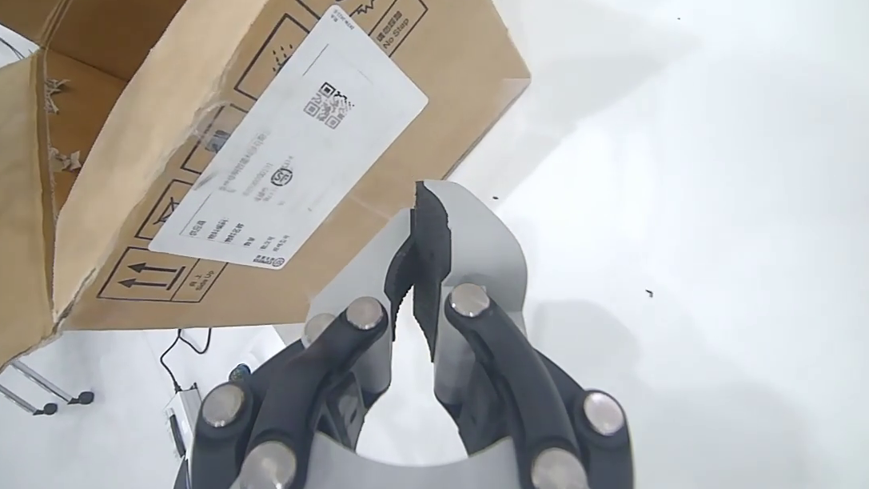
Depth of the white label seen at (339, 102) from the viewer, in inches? 6.6 inches
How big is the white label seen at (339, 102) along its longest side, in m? 0.125 metres
